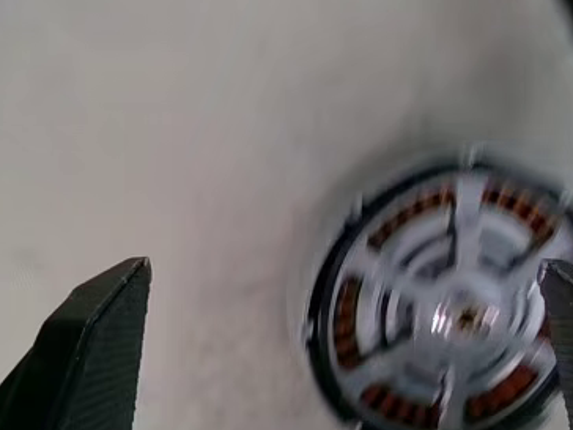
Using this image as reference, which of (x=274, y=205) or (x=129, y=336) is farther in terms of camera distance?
(x=274, y=205)

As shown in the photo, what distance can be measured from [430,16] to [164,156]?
89 mm

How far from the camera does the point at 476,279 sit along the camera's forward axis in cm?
16.9

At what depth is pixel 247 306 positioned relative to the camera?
185mm

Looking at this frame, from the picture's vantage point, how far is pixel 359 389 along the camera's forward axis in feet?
0.572

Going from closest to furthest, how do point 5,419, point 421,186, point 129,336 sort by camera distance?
1. point 5,419
2. point 129,336
3. point 421,186

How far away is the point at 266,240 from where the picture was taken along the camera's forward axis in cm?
18.3

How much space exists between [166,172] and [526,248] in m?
0.101

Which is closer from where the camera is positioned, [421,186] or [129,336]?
[129,336]

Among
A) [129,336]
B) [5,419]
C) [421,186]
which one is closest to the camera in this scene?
[5,419]

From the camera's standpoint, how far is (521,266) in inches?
6.62

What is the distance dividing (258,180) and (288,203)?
0.037 ft

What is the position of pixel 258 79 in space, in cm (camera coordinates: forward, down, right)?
(17.6, -3.9, -0.8)

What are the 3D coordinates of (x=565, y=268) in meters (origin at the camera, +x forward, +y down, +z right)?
(0.104, 0.009, 0.047)

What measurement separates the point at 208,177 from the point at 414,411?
0.087 m

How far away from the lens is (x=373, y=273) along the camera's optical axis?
0.556 ft

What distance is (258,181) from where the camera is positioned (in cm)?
18.0

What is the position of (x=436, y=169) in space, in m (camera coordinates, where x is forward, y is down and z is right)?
(0.171, -0.013, 0.041)

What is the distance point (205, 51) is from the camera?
0.171m

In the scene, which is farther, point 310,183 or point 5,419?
point 310,183

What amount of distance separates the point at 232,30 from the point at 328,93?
0.108 feet

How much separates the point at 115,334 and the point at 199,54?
104 millimetres

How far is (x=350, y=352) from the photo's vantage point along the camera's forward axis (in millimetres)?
172
